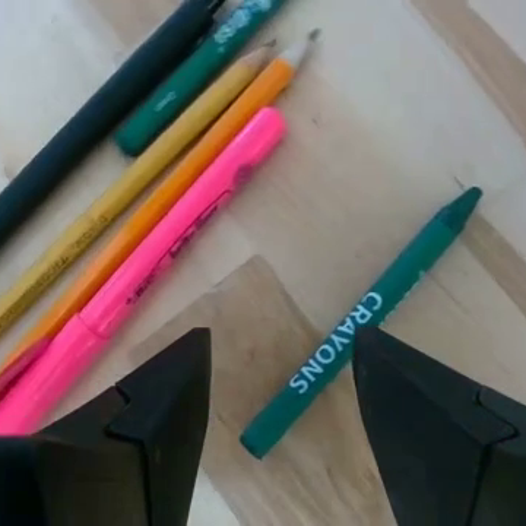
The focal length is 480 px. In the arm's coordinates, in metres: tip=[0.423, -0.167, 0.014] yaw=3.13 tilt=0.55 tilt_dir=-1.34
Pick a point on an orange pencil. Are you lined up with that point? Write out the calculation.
Orange pencil: at (195, 161)
Going straight down, the gripper lands at: (289, 351)
Error right in the picture ≈ -0.024 m
Error up in the picture ≈ 0.052 m
Picture right, in the arm's axes = (cos(yaw), sin(yaw)) = (cos(3.13), sin(3.13)) = (-1.000, 0.012)
Picture up, in the arm's axes = (-sin(yaw), cos(yaw)) = (-0.012, -1.000)
Move = error right · picture right + error up · picture up = -0.024 · (-1.000, 0.012) + 0.052 · (-0.012, -1.000) = (0.023, -0.052) m
New position = tip + move = (0.423, -0.167) + (0.023, -0.052) = (0.446, -0.219) m
Length of the move = √(0.023² + (-0.052)²) = 0.057 m
Lined up (within 0.02 m)? 0.057 ≥ 0.02, so no
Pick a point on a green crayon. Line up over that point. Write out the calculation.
Green crayon: at (338, 341)
Going straight down, the gripper lands at: (289, 351)
Error right in the picture ≈ 0.012 m
Error up in the picture ≈ 0.002 m
Picture right, in the arm's axes = (cos(yaw), sin(yaw)) = (cos(3.13), sin(3.13)) = (-1.000, 0.012)
Picture up, in the arm's axes = (-sin(yaw), cos(yaw)) = (-0.012, -1.000)
Move = error right · picture right + error up · picture up = 0.012 · (-1.000, 0.012) + 0.002 · (-0.012, -1.000) = (-0.012, -0.002) m
New position = tip + move = (0.423, -0.167) + (-0.012, -0.002) = (0.411, -0.169) m
Length of the move = √((-0.012)² + (-0.002)²) = 0.012 m
Lined up before the move (within 0.02 m)? 0.012 < 0.02, so yes
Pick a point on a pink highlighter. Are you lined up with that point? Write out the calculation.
Pink highlighter: at (165, 250)
Going straight down, the gripper lands at: (289, 351)
Error right in the picture ≈ -0.032 m
Error up in the picture ≈ 0.027 m
Picture right, in the arm's axes = (cos(yaw), sin(yaw)) = (cos(3.13), sin(3.13)) = (-1.000, 0.012)
Picture up, in the arm's axes = (-sin(yaw), cos(yaw)) = (-0.012, -1.000)
Move = error right · picture right + error up · picture up = -0.032 · (-1.000, 0.012) + 0.027 · (-0.012, -1.000) = (0.032, -0.027) m
New position = tip + move = (0.423, -0.167) + (0.032, -0.027) = (0.455, -0.194) m
Length of the move = √(0.032² + (-0.027)²) = 0.042 m
Lined up (within 0.02 m)? 0.042 ≥ 0.02, so no
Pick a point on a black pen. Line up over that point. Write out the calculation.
Black pen: at (40, 178)
Going straight down, the gripper lands at: (289, 351)
Error right in the picture ≈ -0.070 m
Error up in the picture ≈ 0.050 m
Picture right, in the arm's axes = (cos(yaw), sin(yaw)) = (cos(3.13), sin(3.13)) = (-1.000, 0.012)
Picture up, in the arm's axes = (-sin(yaw), cos(yaw)) = (-0.012, -1.000)
Move = error right · picture right + error up · picture up = -0.070 · (-1.000, 0.012) + 0.050 · (-0.012, -1.000) = (0.069, -0.051) m
New position = tip + move = (0.423, -0.167) + (0.069, -0.051) = (0.492, -0.218) m
Length of the move = √(0.069² + (-0.051)²) = 0.086 m
Lined up before the move (within 0.02 m)? 0.086 ≥ 0.02, so no
